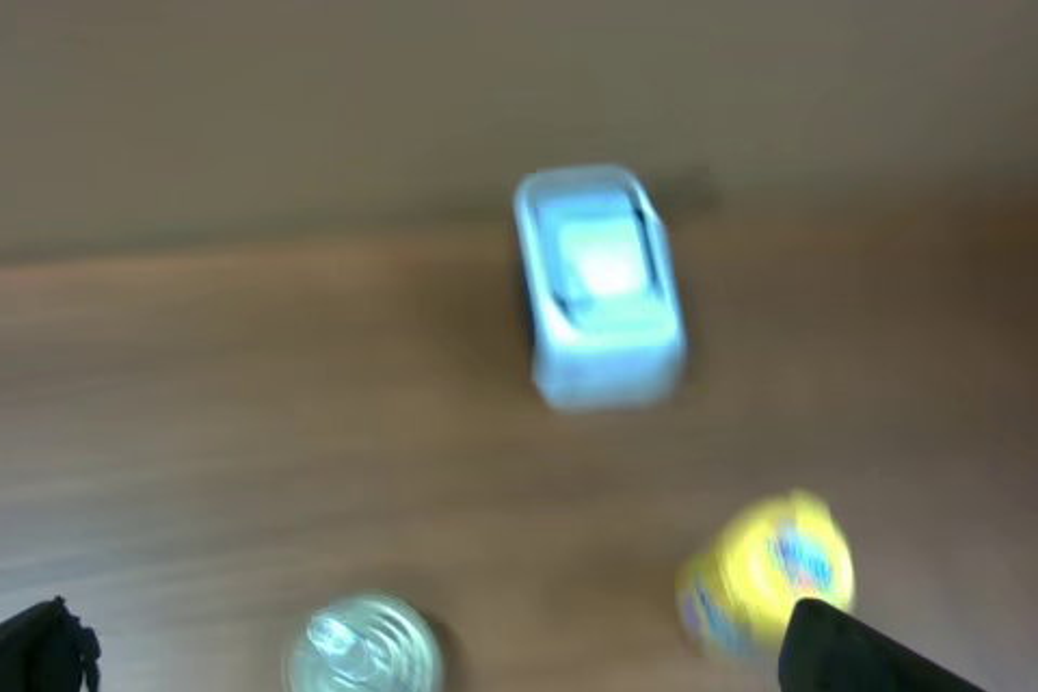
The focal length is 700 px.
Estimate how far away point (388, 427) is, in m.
0.475
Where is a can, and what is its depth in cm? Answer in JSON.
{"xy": [775, 561], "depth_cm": 33.5}
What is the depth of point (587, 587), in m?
0.423
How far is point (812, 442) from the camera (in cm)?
47.9
